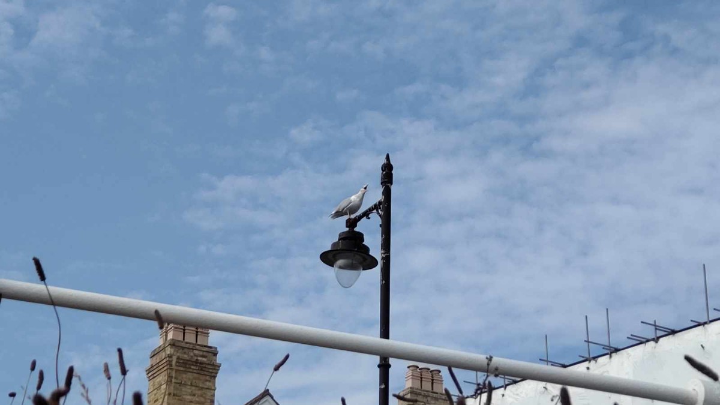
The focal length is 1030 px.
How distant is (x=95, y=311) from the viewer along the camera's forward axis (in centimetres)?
486

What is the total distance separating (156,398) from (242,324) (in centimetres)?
1656

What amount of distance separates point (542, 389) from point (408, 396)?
3.20 meters

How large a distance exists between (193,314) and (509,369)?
1546mm

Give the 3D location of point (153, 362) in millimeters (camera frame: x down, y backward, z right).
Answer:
(3437, -22125, -4438)

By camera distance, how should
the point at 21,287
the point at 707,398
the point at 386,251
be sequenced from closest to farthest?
the point at 707,398 < the point at 21,287 < the point at 386,251

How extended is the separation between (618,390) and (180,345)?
59.1 feet

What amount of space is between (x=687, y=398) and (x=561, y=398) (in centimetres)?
226

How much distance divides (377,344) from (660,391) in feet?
4.65

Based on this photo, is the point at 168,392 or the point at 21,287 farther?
the point at 168,392

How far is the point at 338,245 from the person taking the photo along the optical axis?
39.1 feet

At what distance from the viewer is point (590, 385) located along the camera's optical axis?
16.2 feet

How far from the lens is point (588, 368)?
77.2 feet

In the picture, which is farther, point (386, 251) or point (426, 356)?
point (386, 251)

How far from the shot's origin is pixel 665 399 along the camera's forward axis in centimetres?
409

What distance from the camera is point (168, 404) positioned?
21.4 metres

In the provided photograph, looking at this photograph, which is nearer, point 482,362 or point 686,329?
point 482,362

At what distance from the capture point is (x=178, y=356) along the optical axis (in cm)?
2167

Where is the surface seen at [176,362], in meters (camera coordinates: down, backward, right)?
(3.35, -21.55, -3.84)

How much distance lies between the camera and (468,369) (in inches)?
194

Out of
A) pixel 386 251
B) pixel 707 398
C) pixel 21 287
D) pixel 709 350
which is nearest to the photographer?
pixel 707 398

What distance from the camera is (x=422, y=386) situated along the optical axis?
26125 mm

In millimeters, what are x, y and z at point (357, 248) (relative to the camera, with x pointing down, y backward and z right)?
(537, -11945, -31)
